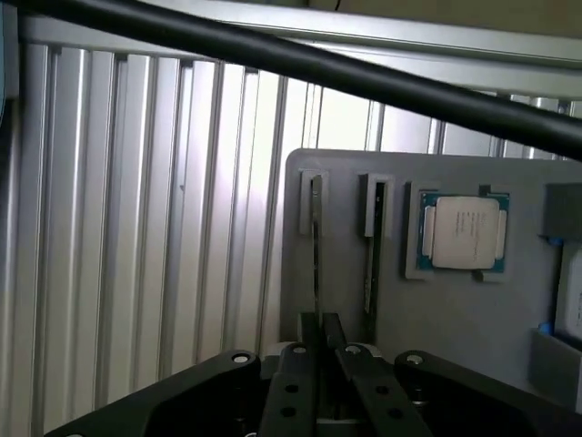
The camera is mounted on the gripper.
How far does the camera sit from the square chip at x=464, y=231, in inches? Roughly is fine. The camera is 8 inches from the square chip at x=464, y=231.
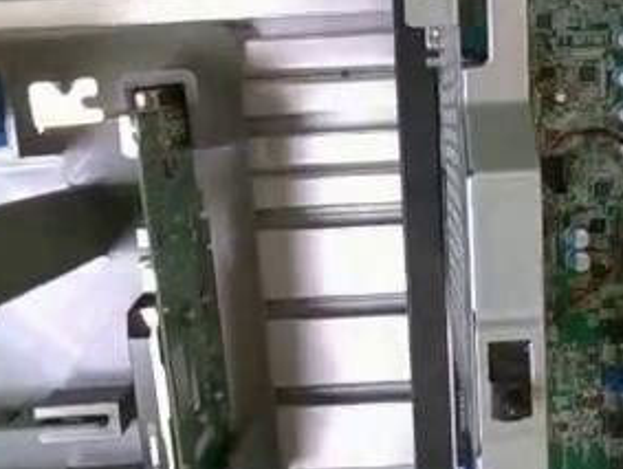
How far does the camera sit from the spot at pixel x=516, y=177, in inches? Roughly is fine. The camera is 8 inches from the spot at pixel x=516, y=177.
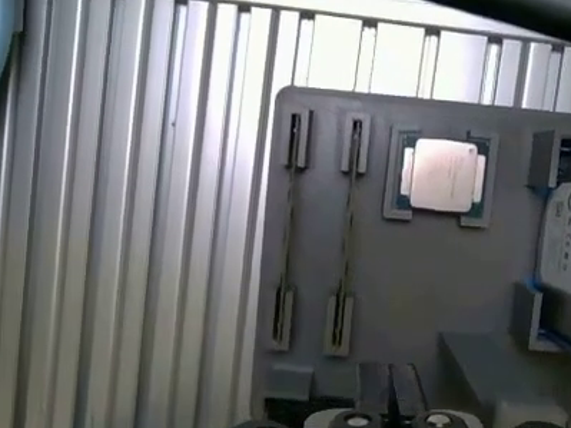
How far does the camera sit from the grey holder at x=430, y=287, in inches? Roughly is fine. The camera is 14 inches from the grey holder at x=430, y=287.
